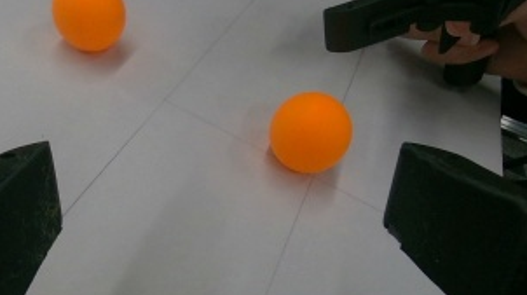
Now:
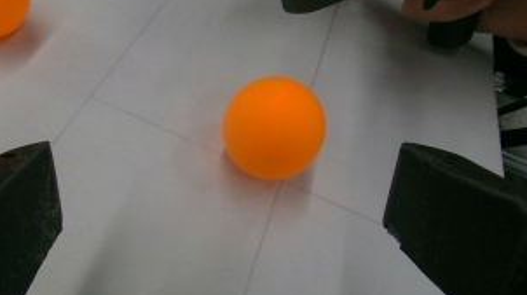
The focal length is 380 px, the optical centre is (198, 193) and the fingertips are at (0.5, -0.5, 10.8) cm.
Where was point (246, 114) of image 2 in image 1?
[289, 119]
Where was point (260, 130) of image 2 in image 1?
[300, 131]
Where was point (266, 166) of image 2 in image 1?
[301, 161]
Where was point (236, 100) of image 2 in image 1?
[281, 109]
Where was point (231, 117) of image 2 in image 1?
[276, 122]
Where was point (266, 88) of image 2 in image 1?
[307, 99]
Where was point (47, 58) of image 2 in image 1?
[132, 69]
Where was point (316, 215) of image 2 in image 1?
[341, 206]
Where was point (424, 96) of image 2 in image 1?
[439, 123]
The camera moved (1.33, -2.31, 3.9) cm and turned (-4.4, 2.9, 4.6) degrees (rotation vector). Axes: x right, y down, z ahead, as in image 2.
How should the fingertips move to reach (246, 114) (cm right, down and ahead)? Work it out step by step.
Same point in image 1: (289, 119)
Lens distortion: small
Without the rotation = (289, 119) rotated by (4.4, -2.9, -4.6) degrees = (263, 83)
Parallax in y = 83 - 114 = -31 px
Pixels from centre = 83 - 193 = -110 px
Depth = (focal length * move down - pixels from centre * move ahead) / parallax = (380 * (-2.31) - (-110) * 3.9) / (-31) = (-877.8 - (-429)) / (-31) = -448.8 / (-31) = 14.5 cm
Right of the camera = (x - centre x) * depth / focal length = (246 - 198) * 14.5 / 380 = 1.8 cm
Down from the camera = (y - centre y) * depth / focal length = (114 - 193) * 14.5 / 380 = -3.0 cm
From the fingertips = (right, down, depth) - fingertips = (1.8, -3.0, 14.5) - (0.5, -0.5, 10.8) = (1.3, -2.5, 3.7) cm
Between the fingers? no
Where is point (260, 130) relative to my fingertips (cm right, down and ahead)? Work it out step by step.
Same point in image 1: (300, 131)
Lens distortion: small
Without the rotation = (300, 131) rotated by (4.4, -2.9, -4.6) degrees = (275, 94)
Parallax in y = 94 - 130 = -36 px
Pixels from centre = 94 - 193 = -99 px
Depth = (focal length * move down - pixels from centre * move ahead) / parallax = (380 * (-2.31) - (-99) * 3.9) / (-36) = (-877.8 - (-386.1)) / (-36) = -491.7 / (-36) = 13.7 cm
Right of the camera = (x - centre x) * depth / focal length = (260 - 198) * 13.7 / 380 = 2.2 cm
Down from the camera = (y - centre y) * depth / focal length = (130 - 193) * 13.7 / 380 = -2.3 cm
From the fingertips = (right, down, depth) - fingertips = (2.2, -2.3, 13.7) - (0.5, -0.5, 10.8) = (1.7, -1.8, 2.9) cm
Between the fingers? no
